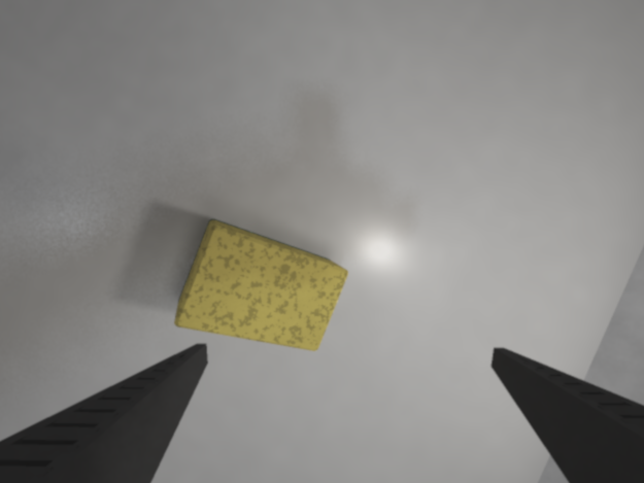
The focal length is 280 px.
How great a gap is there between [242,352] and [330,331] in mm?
70

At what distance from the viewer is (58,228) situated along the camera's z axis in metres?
0.155

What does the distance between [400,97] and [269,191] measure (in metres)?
0.126

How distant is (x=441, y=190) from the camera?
0.252 metres

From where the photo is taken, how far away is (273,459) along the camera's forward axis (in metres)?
0.237

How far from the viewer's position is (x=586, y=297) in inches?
15.19

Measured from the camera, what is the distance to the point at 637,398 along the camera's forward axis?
0.378 meters

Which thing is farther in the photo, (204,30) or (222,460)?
(222,460)

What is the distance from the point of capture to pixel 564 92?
29.1 cm

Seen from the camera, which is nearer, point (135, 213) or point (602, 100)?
point (135, 213)

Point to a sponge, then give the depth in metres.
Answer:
(259, 289), 0.170 metres

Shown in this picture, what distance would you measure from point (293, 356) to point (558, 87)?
1.207 ft

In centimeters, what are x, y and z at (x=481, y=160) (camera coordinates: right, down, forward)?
(15.0, -7.6, 26.4)

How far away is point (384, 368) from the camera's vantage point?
26.6 cm

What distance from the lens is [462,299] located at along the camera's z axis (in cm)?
29.0

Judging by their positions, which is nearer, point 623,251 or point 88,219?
point 88,219

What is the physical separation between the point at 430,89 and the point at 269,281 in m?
0.198

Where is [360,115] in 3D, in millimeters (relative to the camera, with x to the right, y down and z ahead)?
(28, -93, 209)
